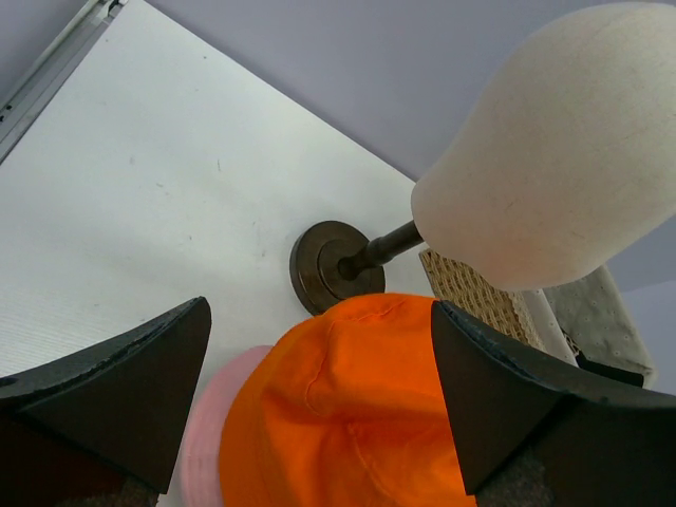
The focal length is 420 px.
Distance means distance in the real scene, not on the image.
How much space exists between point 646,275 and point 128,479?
1.122m

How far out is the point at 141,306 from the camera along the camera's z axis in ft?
1.441

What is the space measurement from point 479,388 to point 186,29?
672mm

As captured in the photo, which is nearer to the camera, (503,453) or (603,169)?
(503,453)

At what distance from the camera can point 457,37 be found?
55.0 cm

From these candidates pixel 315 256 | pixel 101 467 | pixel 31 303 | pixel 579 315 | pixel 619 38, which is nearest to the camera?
pixel 101 467

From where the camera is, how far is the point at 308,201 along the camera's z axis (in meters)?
0.624

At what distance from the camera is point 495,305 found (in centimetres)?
63.2

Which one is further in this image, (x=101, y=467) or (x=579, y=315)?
(x=579, y=315)

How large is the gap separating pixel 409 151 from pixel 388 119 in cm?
7.9

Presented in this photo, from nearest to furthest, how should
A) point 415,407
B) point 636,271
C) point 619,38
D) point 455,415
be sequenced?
1. point 455,415
2. point 415,407
3. point 619,38
4. point 636,271

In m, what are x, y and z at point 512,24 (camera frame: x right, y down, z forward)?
(0.225, -0.297, 0.522)

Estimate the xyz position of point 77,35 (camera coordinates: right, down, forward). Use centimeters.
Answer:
(-32.0, -27.6, 50.9)

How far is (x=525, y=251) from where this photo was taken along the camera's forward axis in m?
0.336

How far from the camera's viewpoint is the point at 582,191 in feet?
0.940

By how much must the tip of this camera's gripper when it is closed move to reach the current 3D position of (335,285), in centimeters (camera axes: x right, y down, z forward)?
(0.4, 2.0, 41.7)

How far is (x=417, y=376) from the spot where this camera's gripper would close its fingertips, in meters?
0.108

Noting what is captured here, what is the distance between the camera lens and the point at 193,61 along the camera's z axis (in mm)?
584

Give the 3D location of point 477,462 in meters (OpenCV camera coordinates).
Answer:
(0.035, 0.050, 0.102)

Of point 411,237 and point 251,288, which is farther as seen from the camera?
point 251,288

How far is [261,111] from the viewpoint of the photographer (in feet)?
2.056

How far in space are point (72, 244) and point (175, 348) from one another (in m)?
0.379

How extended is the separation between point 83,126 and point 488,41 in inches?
20.23

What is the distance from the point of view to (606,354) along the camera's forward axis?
0.741 m

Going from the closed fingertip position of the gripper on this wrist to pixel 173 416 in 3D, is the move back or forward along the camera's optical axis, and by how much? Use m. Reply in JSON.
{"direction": "back", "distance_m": 0.033}

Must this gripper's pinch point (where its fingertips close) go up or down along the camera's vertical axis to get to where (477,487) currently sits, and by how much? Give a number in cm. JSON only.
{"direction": "down", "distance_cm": 4.0}

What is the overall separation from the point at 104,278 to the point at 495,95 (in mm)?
409
